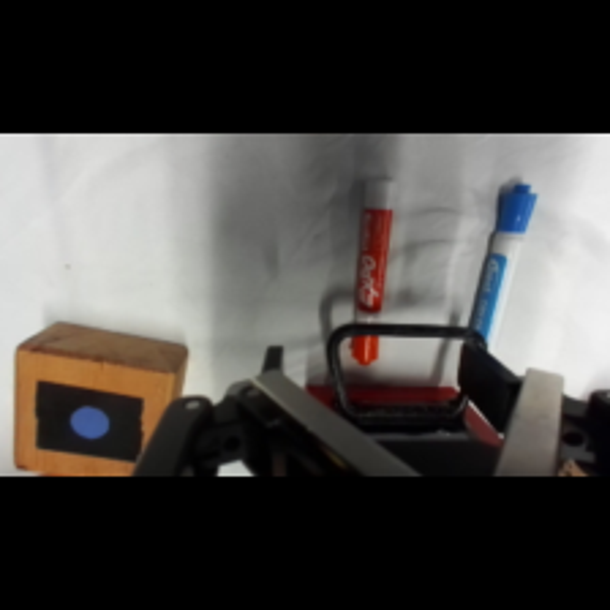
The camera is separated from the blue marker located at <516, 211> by 21.5cm.
